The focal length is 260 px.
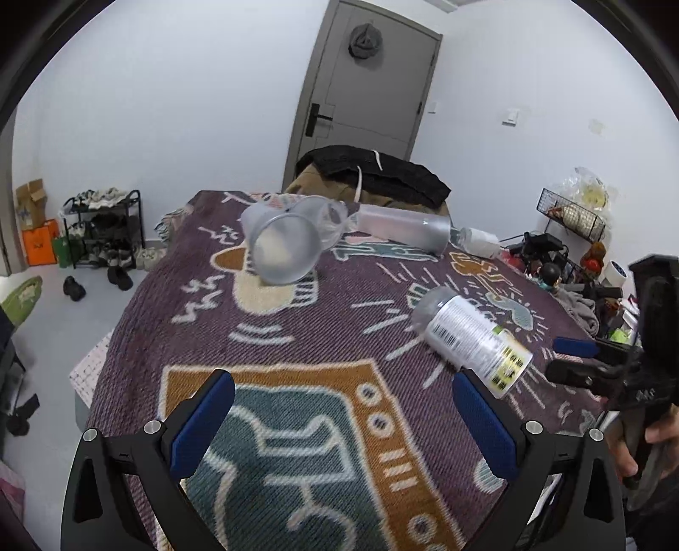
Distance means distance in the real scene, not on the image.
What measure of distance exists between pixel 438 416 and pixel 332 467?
0.333 feet

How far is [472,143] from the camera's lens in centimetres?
116.0

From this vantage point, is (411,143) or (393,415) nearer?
(393,415)

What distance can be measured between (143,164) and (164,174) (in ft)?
0.622

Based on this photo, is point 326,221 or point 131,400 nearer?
point 131,400

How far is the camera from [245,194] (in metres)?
0.469

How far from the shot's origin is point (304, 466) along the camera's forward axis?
0.459 ft

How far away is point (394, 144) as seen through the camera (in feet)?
5.396

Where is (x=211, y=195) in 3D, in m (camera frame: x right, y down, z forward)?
(-0.251, -0.191, 0.435)

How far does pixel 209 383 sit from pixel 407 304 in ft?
0.924

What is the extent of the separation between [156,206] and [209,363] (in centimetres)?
181.2

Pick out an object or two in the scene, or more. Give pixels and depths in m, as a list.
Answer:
- cup [283,246]: 0.283 m

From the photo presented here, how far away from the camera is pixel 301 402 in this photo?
0.593 feet

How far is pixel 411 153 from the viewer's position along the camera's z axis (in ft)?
5.630

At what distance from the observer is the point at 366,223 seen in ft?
1.660

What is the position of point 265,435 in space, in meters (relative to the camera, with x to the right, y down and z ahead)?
(-0.051, 0.094, 0.152)

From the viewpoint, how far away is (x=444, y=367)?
247 mm

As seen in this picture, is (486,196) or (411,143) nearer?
(486,196)
